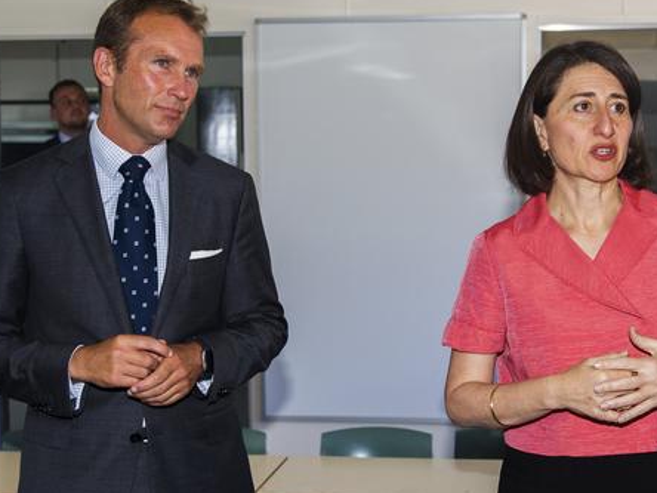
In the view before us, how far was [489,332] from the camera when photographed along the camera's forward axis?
6.81 feet

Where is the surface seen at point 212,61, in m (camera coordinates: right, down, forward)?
(-0.97, -1.54, 9.43)

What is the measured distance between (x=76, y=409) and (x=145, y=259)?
1.09 ft

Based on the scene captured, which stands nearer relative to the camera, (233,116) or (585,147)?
(585,147)

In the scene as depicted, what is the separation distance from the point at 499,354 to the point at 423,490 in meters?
1.65

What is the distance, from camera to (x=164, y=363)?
2165 millimetres

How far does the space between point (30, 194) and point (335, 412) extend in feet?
13.2

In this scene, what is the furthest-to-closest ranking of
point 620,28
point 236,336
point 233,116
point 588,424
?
point 233,116, point 620,28, point 236,336, point 588,424

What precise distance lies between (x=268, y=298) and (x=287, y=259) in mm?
3621

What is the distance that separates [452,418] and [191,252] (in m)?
0.64

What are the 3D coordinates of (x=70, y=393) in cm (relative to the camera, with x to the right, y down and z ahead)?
(-50, 28, 220)

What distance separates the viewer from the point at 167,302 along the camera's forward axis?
7.56 feet

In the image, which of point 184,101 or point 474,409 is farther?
point 184,101

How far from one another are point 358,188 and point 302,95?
23.1 inches

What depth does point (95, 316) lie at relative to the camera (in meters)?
2.26

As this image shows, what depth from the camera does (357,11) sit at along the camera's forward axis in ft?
20.1

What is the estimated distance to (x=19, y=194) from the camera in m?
2.30

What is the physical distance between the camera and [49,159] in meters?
2.37

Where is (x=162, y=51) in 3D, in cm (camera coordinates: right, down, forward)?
(-35, -41, 239)

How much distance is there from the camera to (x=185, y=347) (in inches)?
88.4

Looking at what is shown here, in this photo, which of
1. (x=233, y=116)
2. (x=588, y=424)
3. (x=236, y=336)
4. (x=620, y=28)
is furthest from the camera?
(x=233, y=116)

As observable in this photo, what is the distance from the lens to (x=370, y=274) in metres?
6.09
